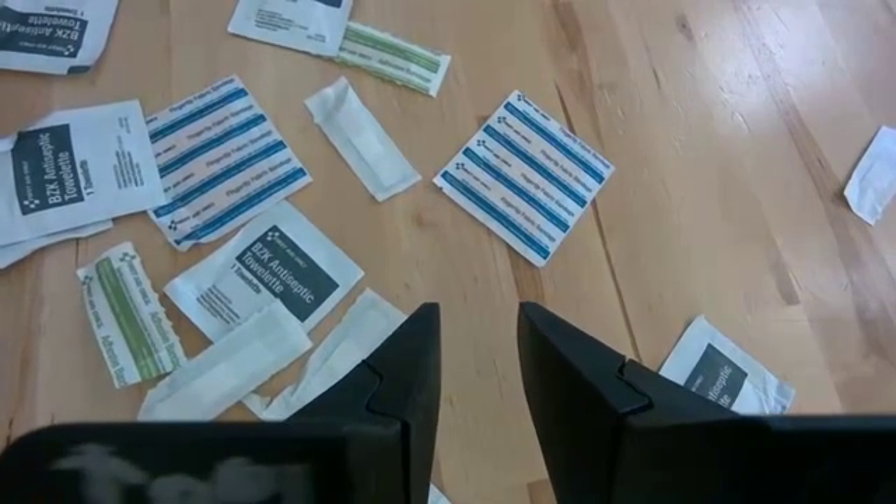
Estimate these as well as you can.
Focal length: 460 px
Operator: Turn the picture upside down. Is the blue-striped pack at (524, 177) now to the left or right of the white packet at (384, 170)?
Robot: left
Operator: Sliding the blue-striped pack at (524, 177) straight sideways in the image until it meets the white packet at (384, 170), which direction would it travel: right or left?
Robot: left
